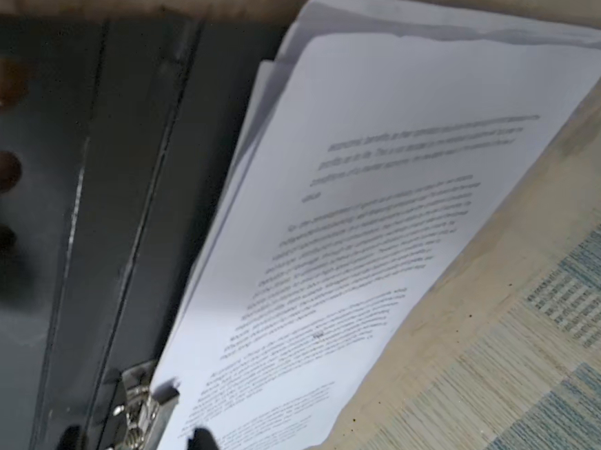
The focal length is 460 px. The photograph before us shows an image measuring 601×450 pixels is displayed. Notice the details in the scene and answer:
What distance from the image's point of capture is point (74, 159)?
0.074 meters

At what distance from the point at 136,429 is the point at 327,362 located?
0.503ft

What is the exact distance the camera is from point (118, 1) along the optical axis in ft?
0.211

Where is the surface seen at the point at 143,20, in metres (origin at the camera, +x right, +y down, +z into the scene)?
(-0.025, -0.031, 0.069)

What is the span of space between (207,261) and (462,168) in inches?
5.33

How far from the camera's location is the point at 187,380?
0.565 ft

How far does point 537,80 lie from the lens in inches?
8.22

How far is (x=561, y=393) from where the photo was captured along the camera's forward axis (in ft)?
2.671

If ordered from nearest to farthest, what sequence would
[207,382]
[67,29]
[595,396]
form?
[67,29]
[207,382]
[595,396]

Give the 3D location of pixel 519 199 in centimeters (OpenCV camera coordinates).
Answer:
(12.5, -1.6, 34.0)

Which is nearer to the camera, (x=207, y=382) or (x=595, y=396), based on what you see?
(x=207, y=382)

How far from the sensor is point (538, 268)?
709 mm

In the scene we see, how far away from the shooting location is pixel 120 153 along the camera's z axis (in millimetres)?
82

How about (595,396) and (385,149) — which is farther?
(595,396)

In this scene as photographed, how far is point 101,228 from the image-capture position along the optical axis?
3.55 inches

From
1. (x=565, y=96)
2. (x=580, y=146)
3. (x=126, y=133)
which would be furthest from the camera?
(x=580, y=146)

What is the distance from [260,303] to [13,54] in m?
0.129

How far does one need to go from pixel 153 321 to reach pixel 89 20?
8.8 cm

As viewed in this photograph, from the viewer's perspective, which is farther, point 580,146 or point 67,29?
point 580,146

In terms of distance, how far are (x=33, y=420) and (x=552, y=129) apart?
25.8cm

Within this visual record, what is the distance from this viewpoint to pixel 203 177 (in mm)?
104

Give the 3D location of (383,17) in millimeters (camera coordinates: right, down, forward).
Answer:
(17, -45, 115)

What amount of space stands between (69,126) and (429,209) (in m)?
0.185
